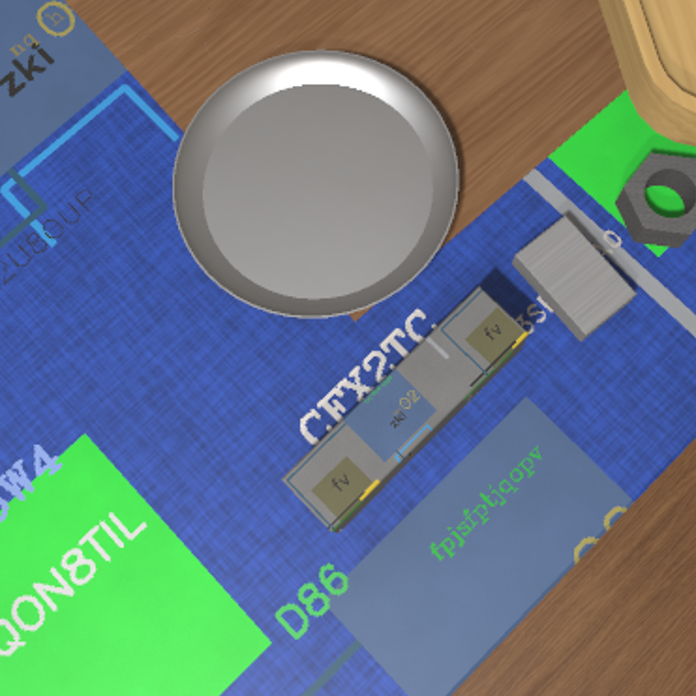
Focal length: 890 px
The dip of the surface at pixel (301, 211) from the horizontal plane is 0 deg.
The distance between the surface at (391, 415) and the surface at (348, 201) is 12 cm.
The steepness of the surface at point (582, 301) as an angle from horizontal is 0 deg.
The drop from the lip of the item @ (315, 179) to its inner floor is 1 cm.
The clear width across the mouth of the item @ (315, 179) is 14 cm.
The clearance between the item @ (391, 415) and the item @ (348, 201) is 3 cm.
